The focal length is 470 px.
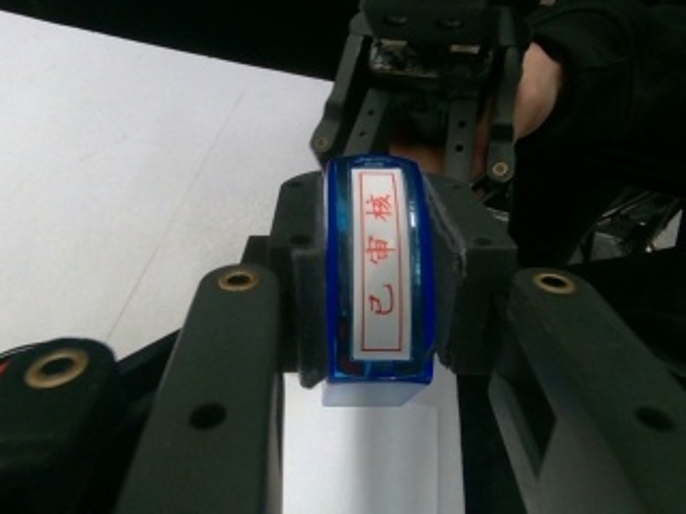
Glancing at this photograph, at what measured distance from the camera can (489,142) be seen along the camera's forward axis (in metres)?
0.175

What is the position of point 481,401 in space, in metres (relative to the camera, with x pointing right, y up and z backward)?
(0.080, -0.084, -0.269)

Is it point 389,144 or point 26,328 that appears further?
point 26,328

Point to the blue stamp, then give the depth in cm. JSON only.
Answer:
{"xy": [378, 281], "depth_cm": 9.3}

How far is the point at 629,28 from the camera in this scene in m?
0.258

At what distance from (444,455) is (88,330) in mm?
205

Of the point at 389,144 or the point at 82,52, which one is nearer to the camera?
the point at 389,144

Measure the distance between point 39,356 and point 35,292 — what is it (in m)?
0.246

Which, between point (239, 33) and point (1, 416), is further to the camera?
point (239, 33)

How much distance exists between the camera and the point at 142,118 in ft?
1.296

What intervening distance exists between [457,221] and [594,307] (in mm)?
29

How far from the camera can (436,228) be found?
0.322 ft

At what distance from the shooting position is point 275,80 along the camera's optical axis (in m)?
0.474

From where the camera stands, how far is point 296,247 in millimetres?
85

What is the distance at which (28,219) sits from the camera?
0.301m

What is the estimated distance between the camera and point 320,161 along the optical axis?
19.5 cm

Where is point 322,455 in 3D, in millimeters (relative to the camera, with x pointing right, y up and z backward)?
(-10, -100, -233)

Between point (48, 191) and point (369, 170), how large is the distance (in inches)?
11.98
